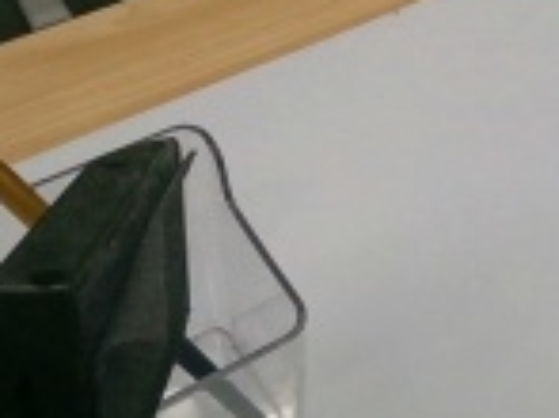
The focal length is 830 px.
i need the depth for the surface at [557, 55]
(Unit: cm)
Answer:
That's 37.4 centimetres.
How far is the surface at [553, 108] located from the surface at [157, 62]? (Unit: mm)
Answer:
About 191 millimetres.
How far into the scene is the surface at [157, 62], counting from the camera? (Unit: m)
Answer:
I'd estimate 0.410 metres.
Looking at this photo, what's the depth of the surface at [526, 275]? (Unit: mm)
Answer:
303 millimetres from the camera.
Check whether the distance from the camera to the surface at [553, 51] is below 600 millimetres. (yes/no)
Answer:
Yes
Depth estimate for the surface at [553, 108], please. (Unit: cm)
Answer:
Around 35.5 centimetres.
